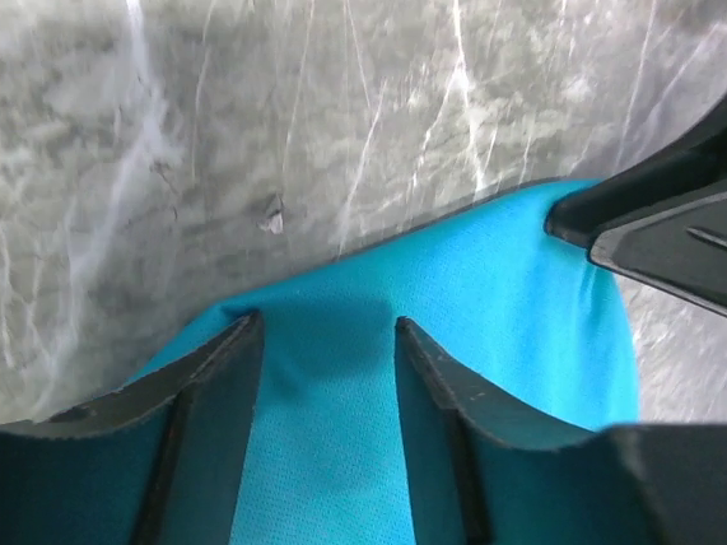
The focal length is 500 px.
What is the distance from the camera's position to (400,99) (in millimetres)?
168

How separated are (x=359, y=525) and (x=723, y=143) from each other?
209 mm

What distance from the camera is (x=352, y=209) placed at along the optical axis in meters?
0.166

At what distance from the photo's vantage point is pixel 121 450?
0.060 metres

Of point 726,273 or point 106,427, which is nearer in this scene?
point 106,427

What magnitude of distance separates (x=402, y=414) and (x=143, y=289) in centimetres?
7.6

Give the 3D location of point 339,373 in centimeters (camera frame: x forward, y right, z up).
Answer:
(16.3, -0.8, -3.3)

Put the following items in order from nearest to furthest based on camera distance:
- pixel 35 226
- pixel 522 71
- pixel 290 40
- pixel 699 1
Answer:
pixel 35 226 < pixel 290 40 < pixel 522 71 < pixel 699 1

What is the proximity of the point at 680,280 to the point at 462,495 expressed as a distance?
16.2 centimetres

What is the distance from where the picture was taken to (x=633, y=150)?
0.884 feet

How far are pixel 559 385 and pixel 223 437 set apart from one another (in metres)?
0.176

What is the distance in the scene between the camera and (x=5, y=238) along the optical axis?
10.9 cm

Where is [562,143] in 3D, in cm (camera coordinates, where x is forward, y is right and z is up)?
(22.9, 9.0, 5.9)

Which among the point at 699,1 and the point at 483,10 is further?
the point at 699,1

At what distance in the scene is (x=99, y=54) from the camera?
11.2cm

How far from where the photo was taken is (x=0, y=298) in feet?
0.366

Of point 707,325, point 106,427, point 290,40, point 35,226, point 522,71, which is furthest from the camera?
point 707,325

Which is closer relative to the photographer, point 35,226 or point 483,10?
point 35,226

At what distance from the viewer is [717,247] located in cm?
18.1

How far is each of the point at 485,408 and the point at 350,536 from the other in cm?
11.7

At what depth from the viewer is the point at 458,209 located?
0.650 ft

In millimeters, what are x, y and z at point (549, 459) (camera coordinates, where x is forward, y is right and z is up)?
(44, 16, -16)

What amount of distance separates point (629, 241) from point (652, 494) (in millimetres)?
168
